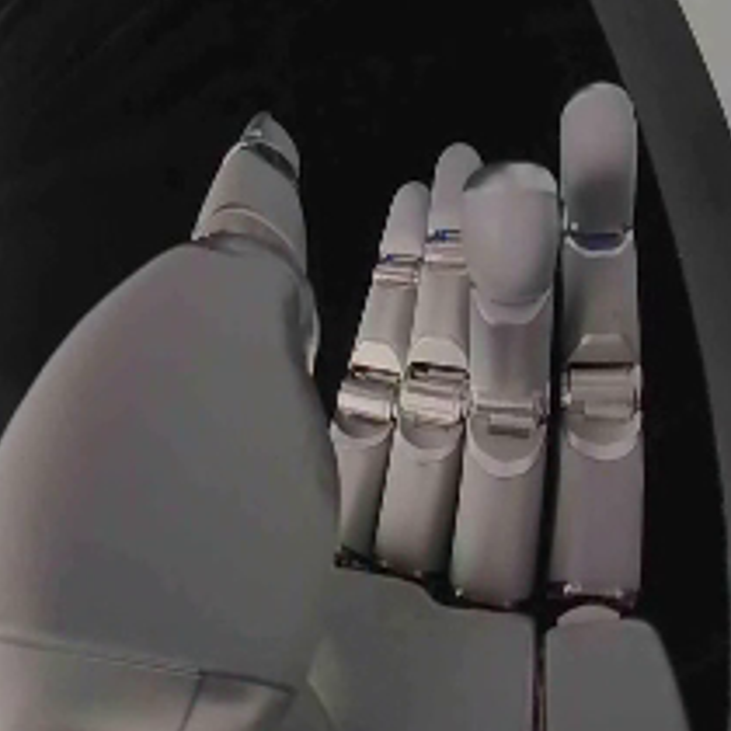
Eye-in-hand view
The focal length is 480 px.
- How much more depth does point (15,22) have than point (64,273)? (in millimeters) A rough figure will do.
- Point (15,22) is 111 mm farther back.
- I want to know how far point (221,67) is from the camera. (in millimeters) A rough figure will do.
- Approximately 514 mm.
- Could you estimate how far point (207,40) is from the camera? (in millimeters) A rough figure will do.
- 524 mm from the camera.
